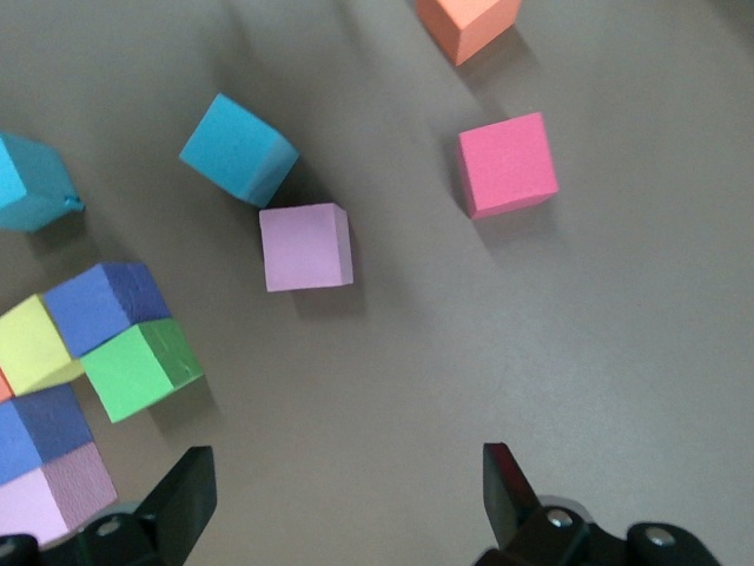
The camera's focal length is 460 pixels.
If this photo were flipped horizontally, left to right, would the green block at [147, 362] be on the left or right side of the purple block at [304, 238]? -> right
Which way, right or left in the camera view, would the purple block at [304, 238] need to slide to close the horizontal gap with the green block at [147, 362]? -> left
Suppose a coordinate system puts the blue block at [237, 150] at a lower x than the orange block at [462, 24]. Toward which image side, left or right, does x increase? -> right
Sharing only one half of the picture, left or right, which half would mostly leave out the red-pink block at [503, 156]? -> left
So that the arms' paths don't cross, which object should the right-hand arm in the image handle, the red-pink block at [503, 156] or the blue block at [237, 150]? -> the red-pink block
